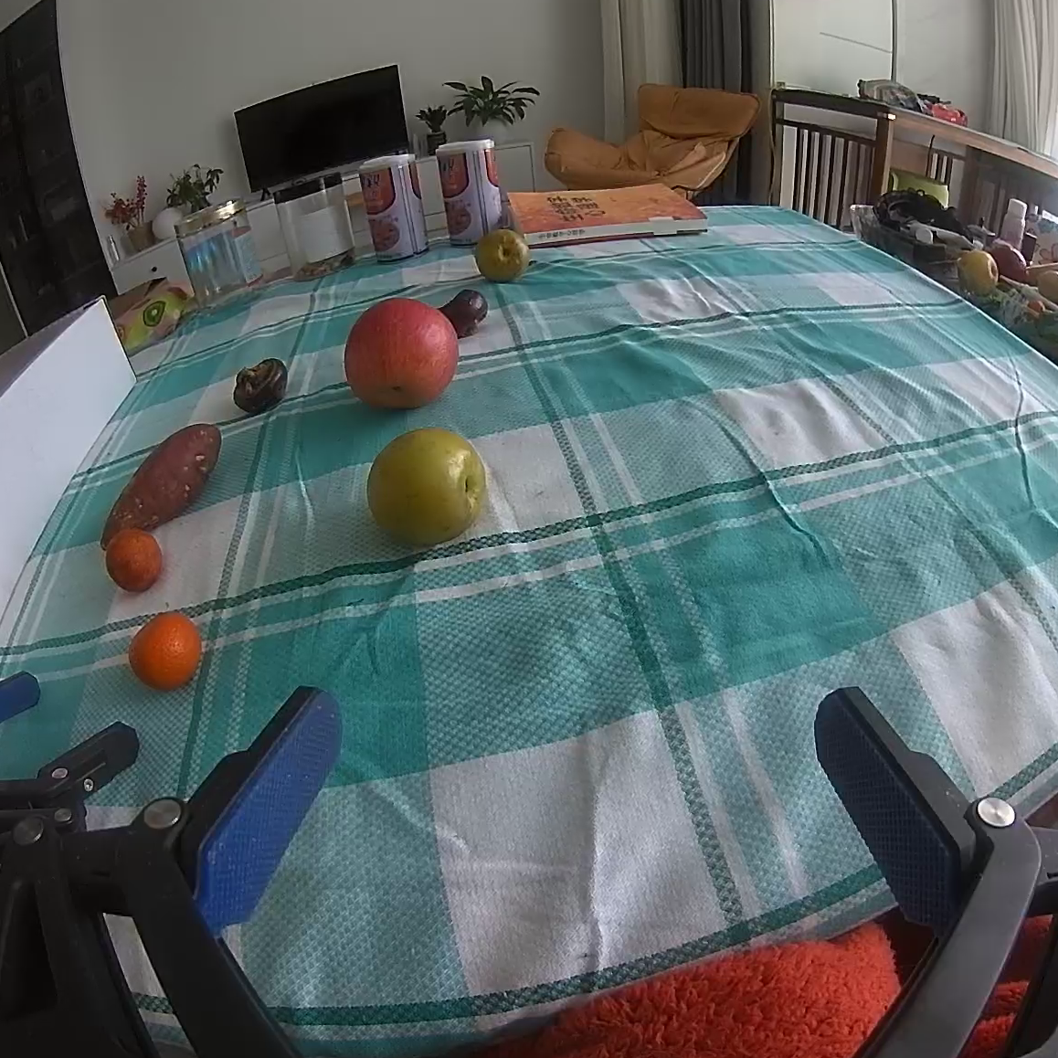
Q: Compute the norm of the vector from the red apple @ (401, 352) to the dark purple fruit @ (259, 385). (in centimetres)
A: 13.0 centimetres
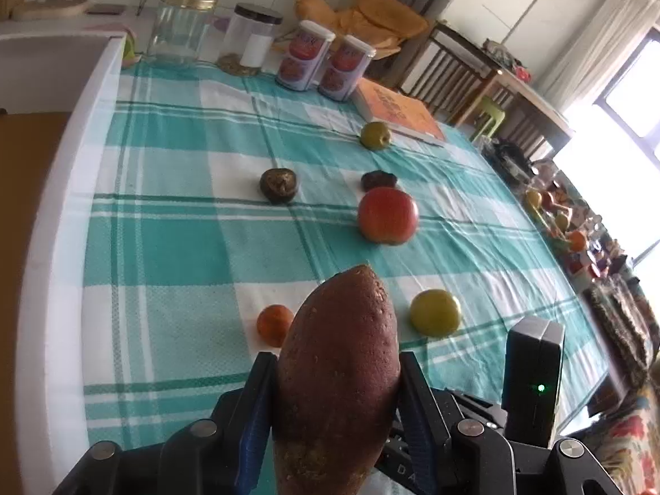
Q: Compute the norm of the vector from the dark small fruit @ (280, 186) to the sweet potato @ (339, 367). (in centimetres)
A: 27.1 centimetres
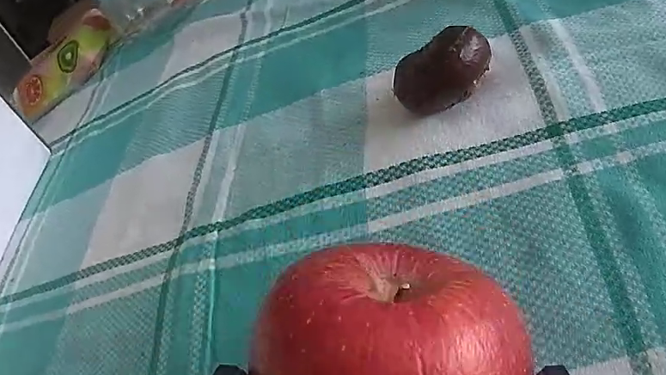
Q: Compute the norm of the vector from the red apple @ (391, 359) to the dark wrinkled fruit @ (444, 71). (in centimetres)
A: 14.4 centimetres
